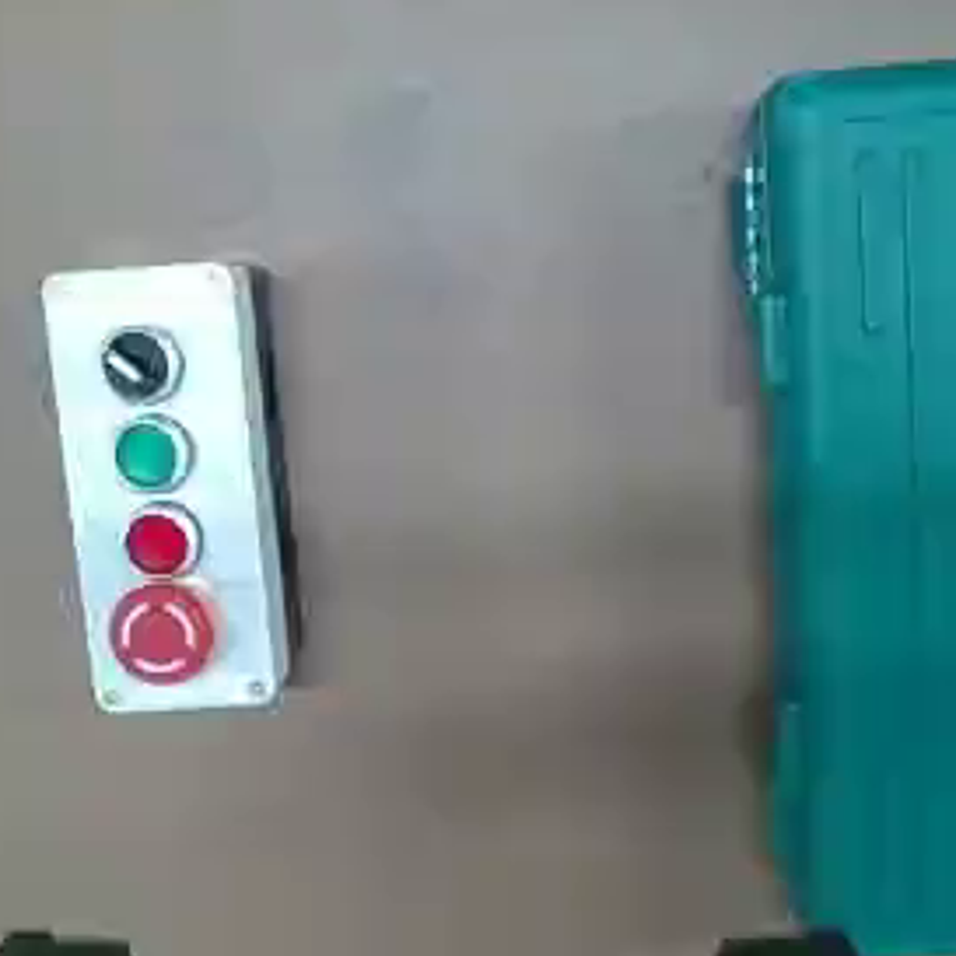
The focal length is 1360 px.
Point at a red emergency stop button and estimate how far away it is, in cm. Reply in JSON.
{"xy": [162, 625], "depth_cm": 50.5}
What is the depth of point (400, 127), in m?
0.549
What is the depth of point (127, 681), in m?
0.521
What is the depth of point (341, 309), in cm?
56.3
